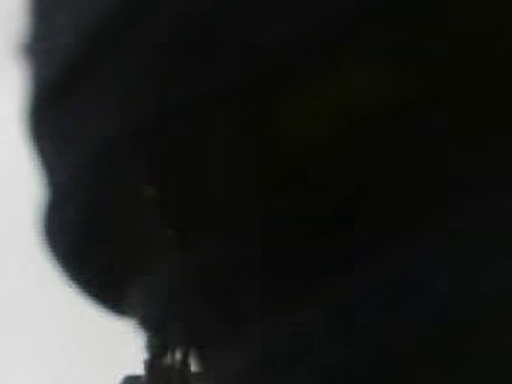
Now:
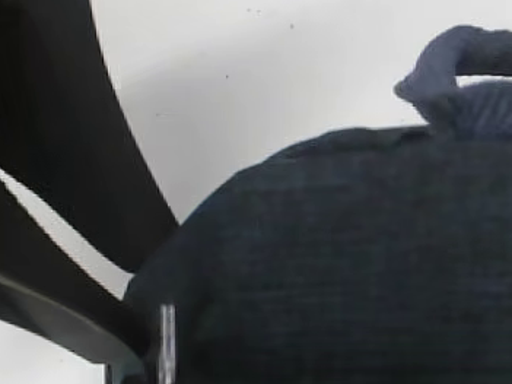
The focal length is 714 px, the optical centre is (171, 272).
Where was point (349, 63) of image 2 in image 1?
out of view
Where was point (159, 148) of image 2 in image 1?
out of view
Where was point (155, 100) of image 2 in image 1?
out of view
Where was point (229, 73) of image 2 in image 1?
out of view
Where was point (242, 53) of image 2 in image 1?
out of view
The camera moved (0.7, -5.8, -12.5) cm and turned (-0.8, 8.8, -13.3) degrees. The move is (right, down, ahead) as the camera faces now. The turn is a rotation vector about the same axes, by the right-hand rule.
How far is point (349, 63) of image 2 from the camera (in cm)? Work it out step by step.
Same point in image 1: out of view, so can't triangulate
Estimated depth ≈ 37.7 cm
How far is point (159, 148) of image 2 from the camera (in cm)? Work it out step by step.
Same point in image 1: out of view, so can't triangulate
Estimated depth ≈ 34.8 cm
